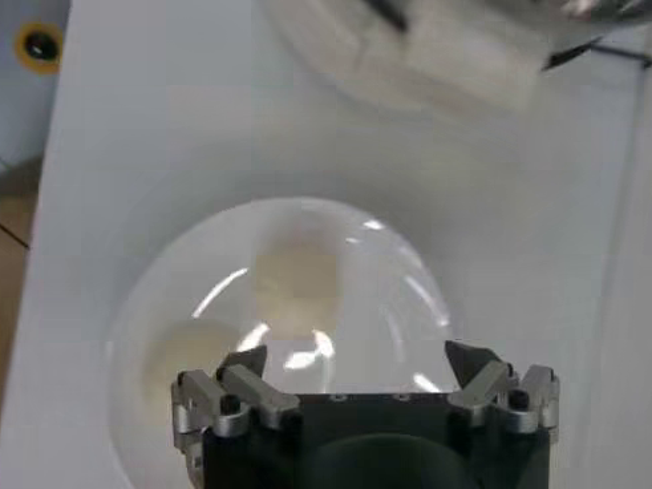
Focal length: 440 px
Query: Is it more than 29 cm from the camera to point (316,59)? Return JSON.
Result: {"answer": true}
Query: camera to the plate at (403,267) distance pls
Measure in centimeters. Return JSON.
Result: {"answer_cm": 41.1}
Query: Depth-wise, point (218,190) or point (558,347): which comes first? Return JSON.
Result: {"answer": "point (218,190)"}
Query: How far does the plate at (403,267) sit from point (218,190)? Measure in centimeters. Return JSON.
Result: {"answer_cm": 18.1}
Query: How much distance separates the camera from point (429,209)? Measure in centimeters. Return JSON.
Result: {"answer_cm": 43.9}
Query: How far away does point (634,158) sit from the point where this was shot? Measure in centimeters. Return JSON.
Result: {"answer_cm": 50.7}
Query: From the camera, how far is point (579,251)? Measure in centimeters. Return JSON.
Result: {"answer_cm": 49.1}
